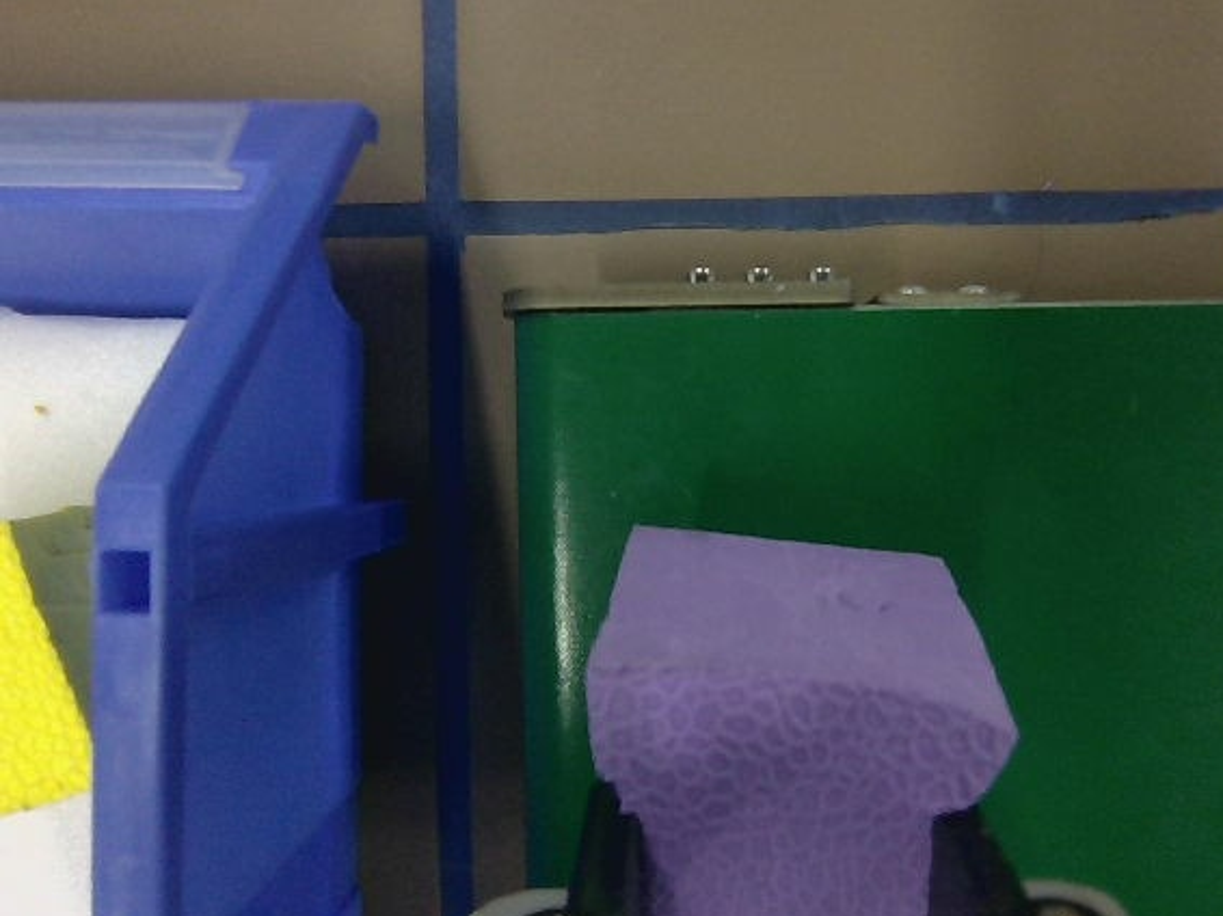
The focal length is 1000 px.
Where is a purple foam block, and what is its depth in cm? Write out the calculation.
Location: (800, 705)
Edges: (595, 762), (1003, 762)
Apparent span = 1003 − 595 = 408 px
Physical span ≈ 5.7 cm
Depth = focal length × physical span / apparent span = 1000 × 5.7 / 408 = 14.0 cm
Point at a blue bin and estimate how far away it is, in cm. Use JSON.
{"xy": [232, 521], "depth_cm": 19.6}
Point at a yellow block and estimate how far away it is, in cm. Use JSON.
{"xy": [46, 739], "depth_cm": 20.6}
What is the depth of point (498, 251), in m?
0.291
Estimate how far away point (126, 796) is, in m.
0.161
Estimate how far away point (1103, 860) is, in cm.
22.8
